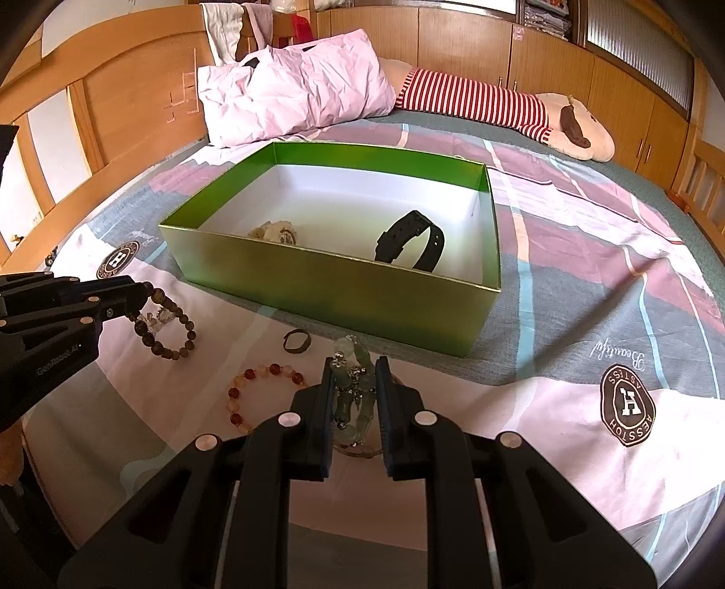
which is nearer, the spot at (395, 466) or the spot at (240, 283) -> Going with the spot at (395, 466).
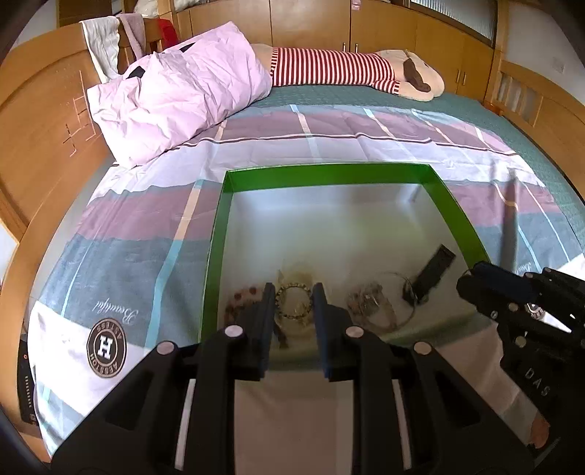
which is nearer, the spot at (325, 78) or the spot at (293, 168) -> Going with the spot at (293, 168).
